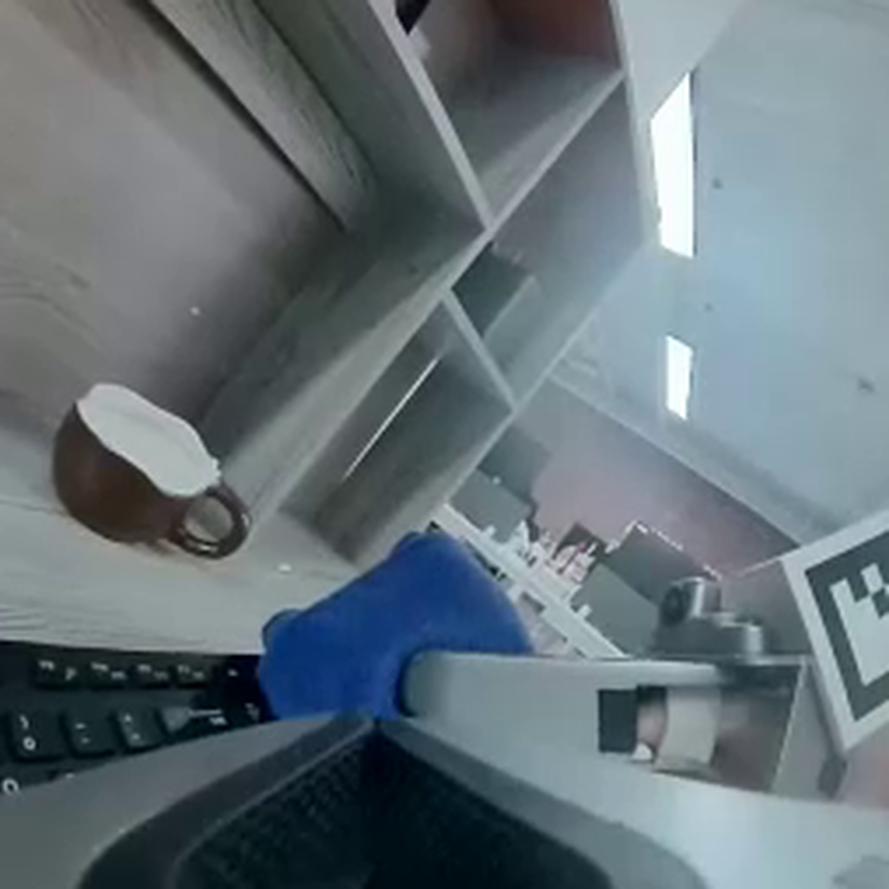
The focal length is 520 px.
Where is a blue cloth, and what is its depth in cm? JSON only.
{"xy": [337, 659], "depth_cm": 17.5}
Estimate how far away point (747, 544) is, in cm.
425.9
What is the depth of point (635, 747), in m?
0.14
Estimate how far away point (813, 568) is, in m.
0.14
